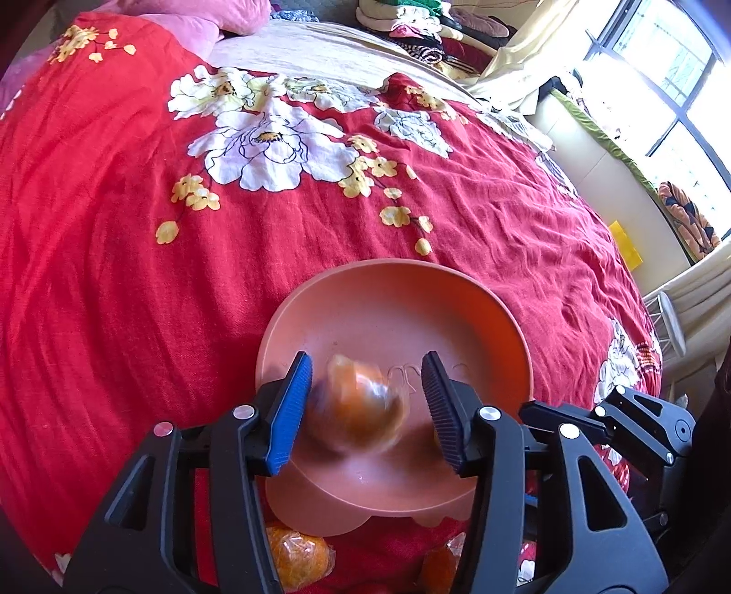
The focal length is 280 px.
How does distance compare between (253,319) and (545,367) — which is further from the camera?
(545,367)

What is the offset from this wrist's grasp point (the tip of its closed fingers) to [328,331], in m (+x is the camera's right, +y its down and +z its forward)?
(-0.018, -0.015, 0.011)

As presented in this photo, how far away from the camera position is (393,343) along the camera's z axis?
6.17 inches

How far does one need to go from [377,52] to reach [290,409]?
0.981 m

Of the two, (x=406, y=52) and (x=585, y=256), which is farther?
(x=406, y=52)

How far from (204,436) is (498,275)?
230mm

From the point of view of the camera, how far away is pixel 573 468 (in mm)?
45

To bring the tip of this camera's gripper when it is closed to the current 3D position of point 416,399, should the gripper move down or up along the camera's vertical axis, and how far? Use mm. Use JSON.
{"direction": "down", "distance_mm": 25}

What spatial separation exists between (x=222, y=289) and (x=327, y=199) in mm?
103

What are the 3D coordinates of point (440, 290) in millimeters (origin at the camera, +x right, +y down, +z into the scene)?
(47, -1, 169)

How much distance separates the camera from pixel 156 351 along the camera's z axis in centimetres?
10.8

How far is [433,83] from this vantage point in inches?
23.56

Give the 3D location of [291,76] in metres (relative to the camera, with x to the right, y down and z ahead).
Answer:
(-0.122, -0.358, 0.355)

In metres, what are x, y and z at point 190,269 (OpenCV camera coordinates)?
(-0.097, -0.013, 0.134)

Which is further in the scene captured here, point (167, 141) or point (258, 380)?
point (167, 141)

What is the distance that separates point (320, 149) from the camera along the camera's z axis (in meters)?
0.224

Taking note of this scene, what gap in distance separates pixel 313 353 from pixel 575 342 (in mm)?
222

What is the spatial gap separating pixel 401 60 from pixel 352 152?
740 millimetres

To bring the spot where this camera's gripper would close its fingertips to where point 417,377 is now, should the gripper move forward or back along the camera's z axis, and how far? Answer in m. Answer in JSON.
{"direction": "forward", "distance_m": 0.023}

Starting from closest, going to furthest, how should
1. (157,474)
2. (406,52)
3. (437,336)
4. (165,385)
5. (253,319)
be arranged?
(157,474), (165,385), (253,319), (437,336), (406,52)

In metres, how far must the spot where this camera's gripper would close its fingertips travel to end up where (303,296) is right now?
0.044

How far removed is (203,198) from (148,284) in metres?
0.069

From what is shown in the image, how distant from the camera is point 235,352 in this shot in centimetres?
12.3

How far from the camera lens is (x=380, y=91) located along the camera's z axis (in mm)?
385

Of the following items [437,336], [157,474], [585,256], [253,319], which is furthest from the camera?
[585,256]

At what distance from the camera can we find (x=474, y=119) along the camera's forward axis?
0.451m

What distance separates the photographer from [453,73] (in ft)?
3.962
